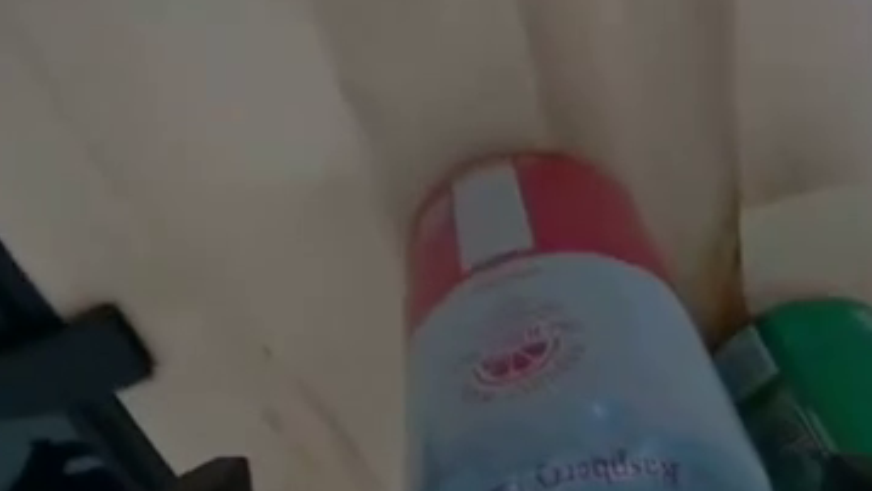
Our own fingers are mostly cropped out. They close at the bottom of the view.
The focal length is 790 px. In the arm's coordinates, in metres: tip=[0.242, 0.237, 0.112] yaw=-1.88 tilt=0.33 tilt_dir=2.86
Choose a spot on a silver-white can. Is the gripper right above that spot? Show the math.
Silver-white can: pixel (574, 467)
Where the gripper would land: (492, 213)
Offset right in the image ≈ 0.008 m
Offset up in the image ≈ -0.004 m
Image right, in the arm's axes = (cos(yaw), sin(yaw)) = (cos(-1.88), sin(-1.88)) = (-0.304, -0.953)
Image up, in the arm's axes = (-sin(yaw), cos(yaw)) = (0.953, -0.304)
Move = offset right × image right + offset up × image up = 0.008 × (-0.304, -0.953) + (-0.004) × (0.953, -0.304) = (-0.006, -0.006) m
Target = tip + move = (0.242, 0.237) + (-0.006, -0.006) = (0.236, 0.231) m
Length of the move = √((-0.006)² + (-0.006)²) = 0.008 m
Lined up (within 0.02 m)? 0.008 < 0.02, so yes
